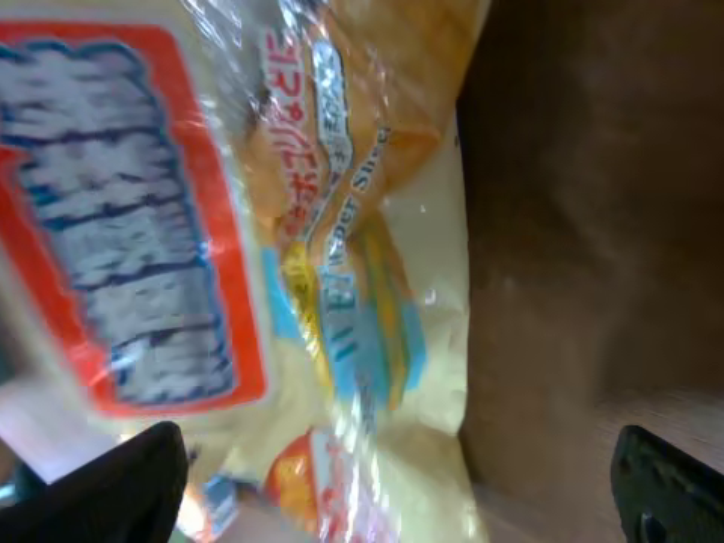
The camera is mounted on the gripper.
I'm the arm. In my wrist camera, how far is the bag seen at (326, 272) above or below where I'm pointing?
Up: 0.030 meters
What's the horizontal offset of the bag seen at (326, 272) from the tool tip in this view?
Left: 0.014 meters
